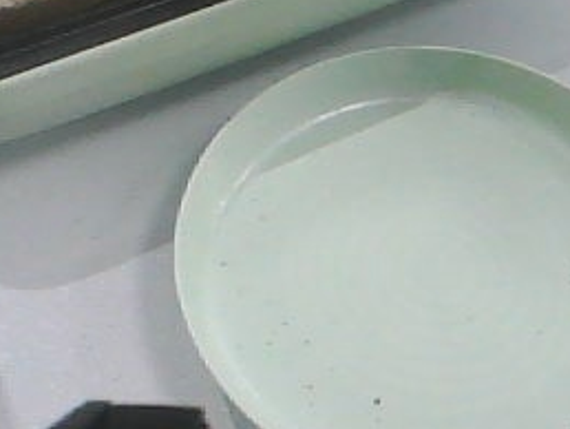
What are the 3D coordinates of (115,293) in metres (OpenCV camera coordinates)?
(-0.058, 0.027, 0.387)

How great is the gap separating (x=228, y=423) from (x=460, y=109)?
156mm

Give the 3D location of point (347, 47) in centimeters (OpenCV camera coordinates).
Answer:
(2.6, -6.9, 44.9)

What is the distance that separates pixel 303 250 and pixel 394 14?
126mm

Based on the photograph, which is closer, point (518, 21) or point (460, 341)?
point (460, 341)

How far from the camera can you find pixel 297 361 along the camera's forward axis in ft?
1.204

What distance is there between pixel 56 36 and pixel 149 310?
96 millimetres

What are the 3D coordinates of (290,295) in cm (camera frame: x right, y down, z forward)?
(0.2, 2.8, 38.1)

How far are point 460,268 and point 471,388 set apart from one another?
0.047m

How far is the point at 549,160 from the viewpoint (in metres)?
0.415

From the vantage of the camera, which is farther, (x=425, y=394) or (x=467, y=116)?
(x=467, y=116)

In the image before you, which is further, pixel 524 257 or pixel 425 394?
pixel 524 257

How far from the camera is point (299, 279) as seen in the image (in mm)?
385

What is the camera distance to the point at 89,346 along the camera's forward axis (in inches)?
14.79

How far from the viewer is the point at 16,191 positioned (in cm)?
40.9

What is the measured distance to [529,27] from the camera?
0.461 m

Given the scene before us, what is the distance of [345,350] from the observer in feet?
1.214

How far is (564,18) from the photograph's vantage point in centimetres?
46.5

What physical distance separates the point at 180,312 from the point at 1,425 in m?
0.066

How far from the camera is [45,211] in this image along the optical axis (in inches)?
15.92

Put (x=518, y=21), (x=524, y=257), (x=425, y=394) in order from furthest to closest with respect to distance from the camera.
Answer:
(x=518, y=21), (x=524, y=257), (x=425, y=394)

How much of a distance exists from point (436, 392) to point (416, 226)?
0.067m

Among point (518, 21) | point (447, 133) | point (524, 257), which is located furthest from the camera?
point (518, 21)
